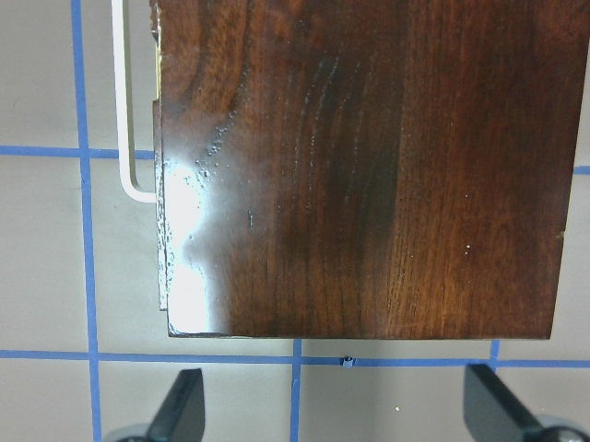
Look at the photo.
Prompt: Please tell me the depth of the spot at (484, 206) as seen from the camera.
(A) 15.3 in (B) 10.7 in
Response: B

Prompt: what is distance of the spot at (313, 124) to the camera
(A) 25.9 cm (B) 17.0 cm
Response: A

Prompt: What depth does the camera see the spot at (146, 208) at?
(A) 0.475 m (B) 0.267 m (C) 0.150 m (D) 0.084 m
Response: A

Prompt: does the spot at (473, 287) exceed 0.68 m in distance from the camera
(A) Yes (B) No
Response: B

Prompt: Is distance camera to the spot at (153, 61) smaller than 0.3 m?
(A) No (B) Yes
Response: A

